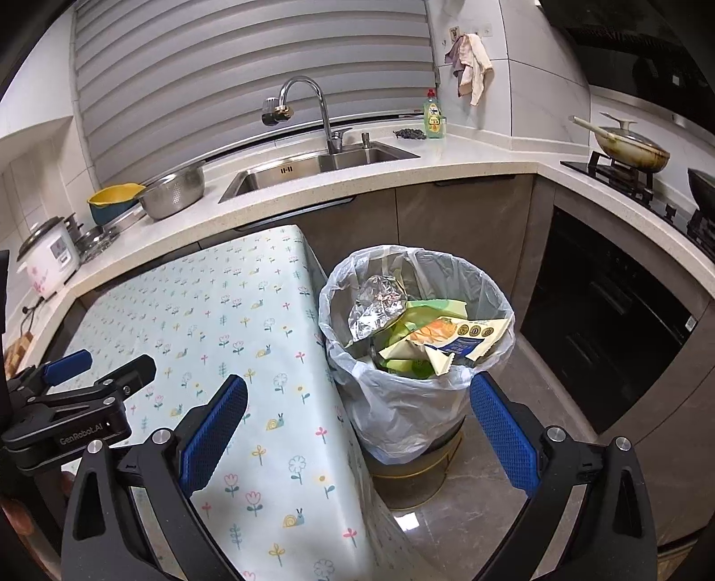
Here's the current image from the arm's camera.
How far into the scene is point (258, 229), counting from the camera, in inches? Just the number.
23.7
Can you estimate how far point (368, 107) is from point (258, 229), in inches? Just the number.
32.8
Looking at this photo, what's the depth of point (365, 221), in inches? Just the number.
26.7
